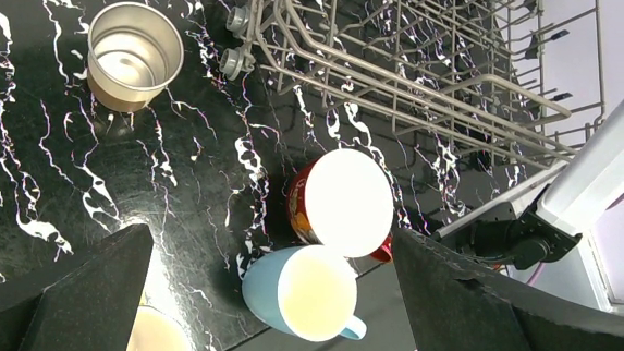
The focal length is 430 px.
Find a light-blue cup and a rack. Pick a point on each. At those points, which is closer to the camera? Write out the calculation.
Light-blue cup: at (301, 290), depth ≈ 39.1 cm
Rack: at (390, 15), depth ≈ 62.5 cm
Compare the depths: 39.1 < 62.5
Closer: light-blue cup
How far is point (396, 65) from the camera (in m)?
0.607
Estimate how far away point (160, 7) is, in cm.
45.6
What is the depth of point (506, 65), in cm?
71.2
